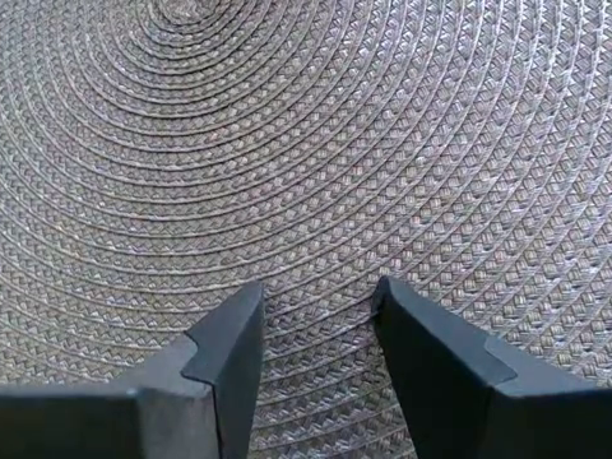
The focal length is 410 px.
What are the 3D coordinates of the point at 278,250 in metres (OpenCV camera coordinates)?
(-0.007, 0.006, 0.110)

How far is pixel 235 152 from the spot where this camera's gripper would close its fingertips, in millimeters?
49

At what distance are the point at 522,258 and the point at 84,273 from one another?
117 millimetres

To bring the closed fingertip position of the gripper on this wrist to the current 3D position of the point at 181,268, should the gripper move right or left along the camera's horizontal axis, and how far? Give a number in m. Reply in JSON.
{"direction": "left", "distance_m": 0.041}

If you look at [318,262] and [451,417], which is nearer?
[451,417]

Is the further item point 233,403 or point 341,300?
point 341,300

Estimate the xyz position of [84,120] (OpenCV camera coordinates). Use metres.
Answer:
(-0.070, -0.034, 0.127)

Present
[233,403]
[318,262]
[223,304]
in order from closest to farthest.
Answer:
[233,403], [223,304], [318,262]

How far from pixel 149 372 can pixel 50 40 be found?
0.433 ft

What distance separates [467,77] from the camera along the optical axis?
4.37 inches

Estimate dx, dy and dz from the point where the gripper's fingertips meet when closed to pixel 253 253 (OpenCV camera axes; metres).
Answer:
(-0.020, -0.012, 0.002)

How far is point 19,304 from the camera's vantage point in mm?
118

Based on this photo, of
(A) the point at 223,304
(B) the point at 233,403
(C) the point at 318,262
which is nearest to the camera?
(B) the point at 233,403

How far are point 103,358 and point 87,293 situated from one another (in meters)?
0.019

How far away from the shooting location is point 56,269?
0.118 meters

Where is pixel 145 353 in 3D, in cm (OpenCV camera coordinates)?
(-4.4, 3.4, 11.1)

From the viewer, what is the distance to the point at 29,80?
0.133 metres

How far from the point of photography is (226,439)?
2.42 inches

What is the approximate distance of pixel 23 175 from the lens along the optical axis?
12.7 cm

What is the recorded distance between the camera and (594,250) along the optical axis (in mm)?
98

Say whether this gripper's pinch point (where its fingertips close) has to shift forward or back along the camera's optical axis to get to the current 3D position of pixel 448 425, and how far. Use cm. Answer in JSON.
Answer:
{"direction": "back", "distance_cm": 3.7}

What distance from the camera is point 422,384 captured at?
8.1 centimetres

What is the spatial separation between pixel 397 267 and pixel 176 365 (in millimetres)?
61

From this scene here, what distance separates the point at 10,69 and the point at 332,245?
12.5cm

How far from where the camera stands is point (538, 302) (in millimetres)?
97

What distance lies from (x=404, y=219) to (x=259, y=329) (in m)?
0.046

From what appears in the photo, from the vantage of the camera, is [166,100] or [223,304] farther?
[166,100]
